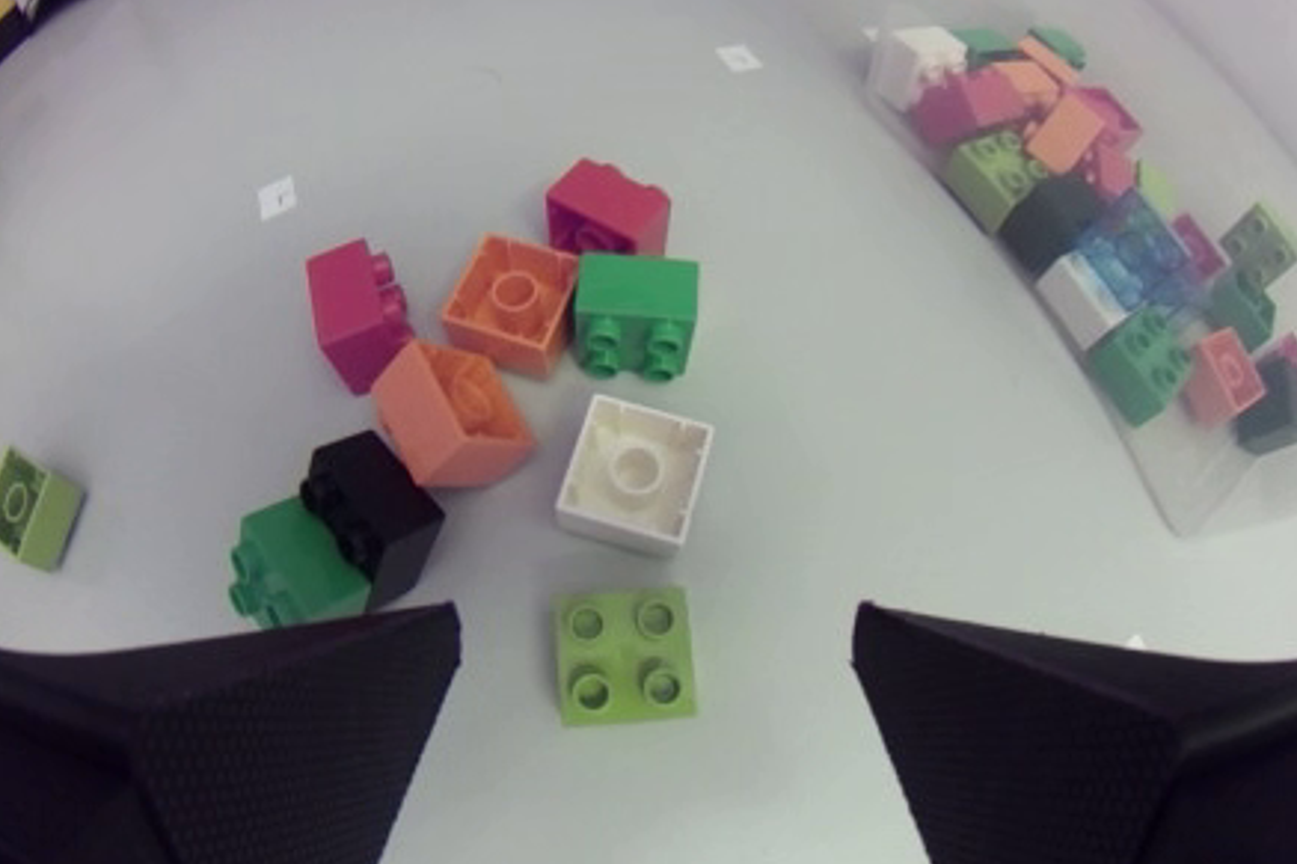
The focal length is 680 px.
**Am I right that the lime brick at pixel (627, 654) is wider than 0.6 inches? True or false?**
True

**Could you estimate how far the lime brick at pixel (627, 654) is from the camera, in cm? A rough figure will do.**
15

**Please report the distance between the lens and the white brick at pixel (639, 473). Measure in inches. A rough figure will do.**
7

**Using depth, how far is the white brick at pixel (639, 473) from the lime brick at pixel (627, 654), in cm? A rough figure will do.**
5

